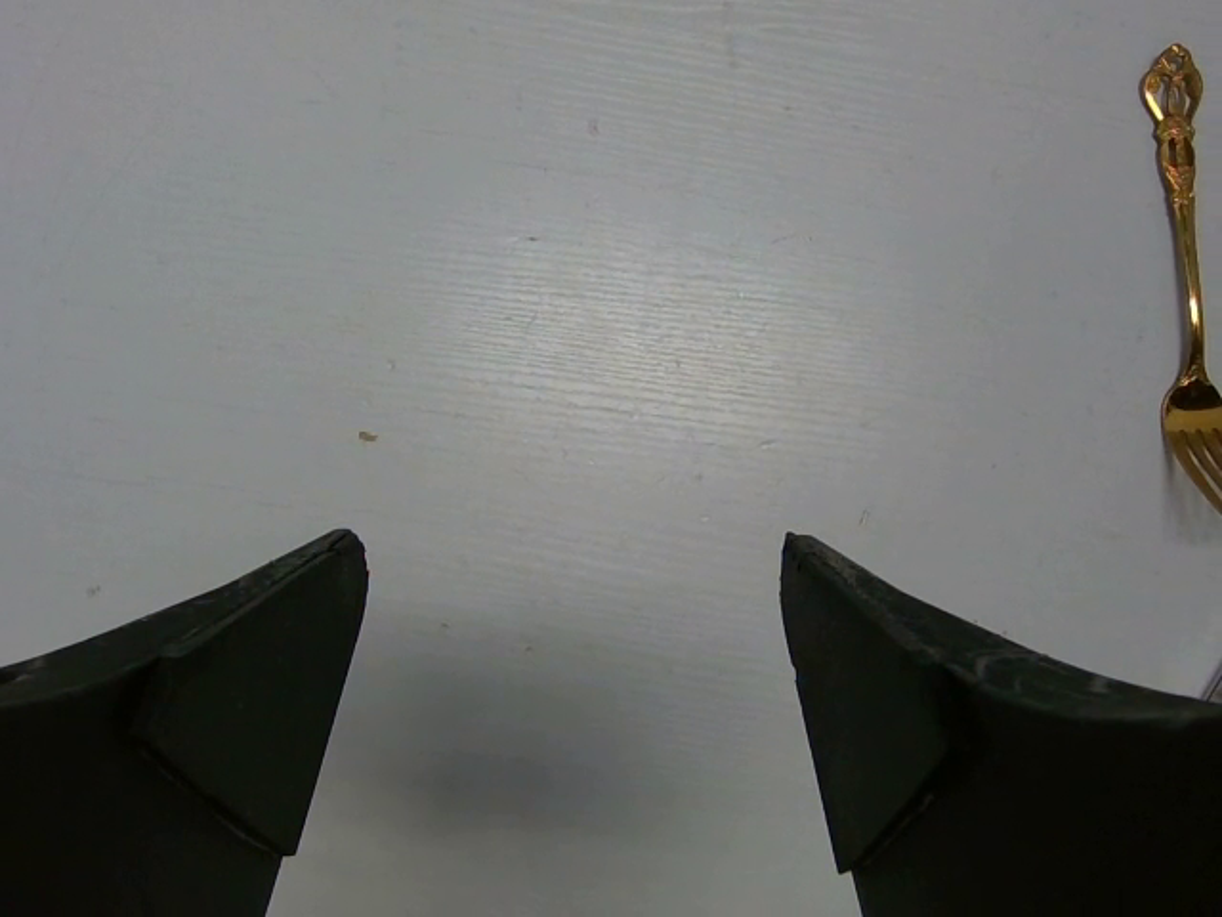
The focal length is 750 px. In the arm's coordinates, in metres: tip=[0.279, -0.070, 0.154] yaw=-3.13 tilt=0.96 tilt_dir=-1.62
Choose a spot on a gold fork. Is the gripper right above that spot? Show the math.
Gold fork: pixel (1173, 85)
Going straight down, the gripper lands at: (556, 534)
Gap right in the picture ≈ 0.256 m
Gap up in the picture ≈ 0.186 m
Picture right, in the arm's axes = (cos(yaw), sin(yaw)) = (cos(-3.13), sin(-3.13)) = (-1.000, -0.012)
Picture up, in the arm's axes = (-sin(yaw), cos(yaw)) = (0.012, -1.000)
Move = gap right × picture right + gap up × picture up = 0.256 × (-1.000, -0.012) + 0.186 × (0.012, -1.000) = (-0.254, -0.189) m
New position = tip + move = (0.279, -0.070) + (-0.254, -0.189) = (0.025, -0.259) m
Length of the move = √((-0.254)² + (-0.189)²) = 0.317 m
Lined up (within 0.02 m)? 0.317 ≥ 0.02, so no
